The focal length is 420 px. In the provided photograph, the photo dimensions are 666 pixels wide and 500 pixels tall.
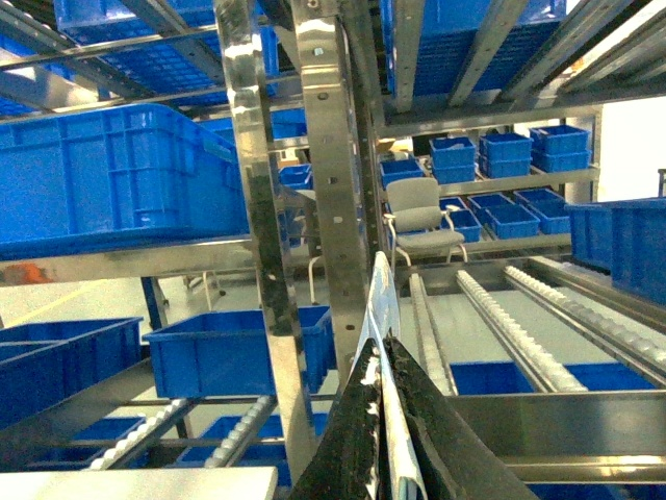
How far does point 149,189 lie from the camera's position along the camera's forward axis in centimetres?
52.6

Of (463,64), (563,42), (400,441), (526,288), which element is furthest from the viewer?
(526,288)

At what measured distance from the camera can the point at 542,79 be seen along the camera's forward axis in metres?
1.080

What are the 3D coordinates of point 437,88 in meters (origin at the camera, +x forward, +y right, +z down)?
(1.038, 0.235, -0.423)

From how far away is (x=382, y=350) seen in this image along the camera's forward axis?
0.090 m

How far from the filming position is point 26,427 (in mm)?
880

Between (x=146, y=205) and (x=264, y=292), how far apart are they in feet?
0.611

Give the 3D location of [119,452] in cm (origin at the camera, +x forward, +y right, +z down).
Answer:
(82.0, -44.3, 38.7)

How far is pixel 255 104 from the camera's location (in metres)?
0.472

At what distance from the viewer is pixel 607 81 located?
1.111 m

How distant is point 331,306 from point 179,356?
26.57 inches

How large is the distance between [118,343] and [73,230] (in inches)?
35.34

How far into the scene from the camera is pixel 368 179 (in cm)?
109.2

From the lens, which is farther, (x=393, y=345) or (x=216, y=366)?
(x=216, y=366)

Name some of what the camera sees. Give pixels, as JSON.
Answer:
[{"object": "bag", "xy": [382, 302]}]

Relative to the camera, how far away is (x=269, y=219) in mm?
503

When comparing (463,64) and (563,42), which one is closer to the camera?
(563,42)

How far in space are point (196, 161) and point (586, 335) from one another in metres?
0.732
